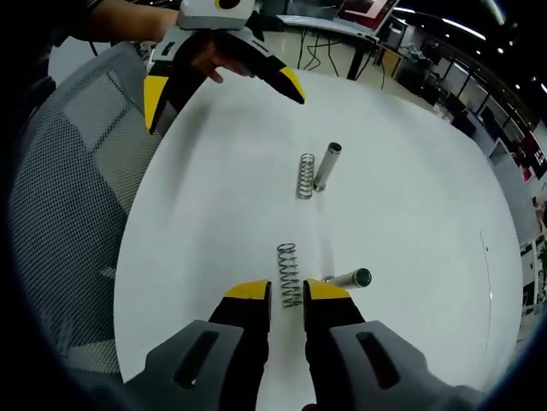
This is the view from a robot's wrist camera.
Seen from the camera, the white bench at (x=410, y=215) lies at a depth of 184 mm.
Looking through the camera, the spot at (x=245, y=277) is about 134 mm away.
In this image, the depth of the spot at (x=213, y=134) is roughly 215 mm.
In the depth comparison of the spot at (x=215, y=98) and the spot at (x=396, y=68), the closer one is the spot at (x=215, y=98).
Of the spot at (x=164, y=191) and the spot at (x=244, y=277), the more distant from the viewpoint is the spot at (x=164, y=191).
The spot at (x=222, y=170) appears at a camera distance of 186 mm.
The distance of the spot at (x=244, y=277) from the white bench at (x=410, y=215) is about 203 mm.
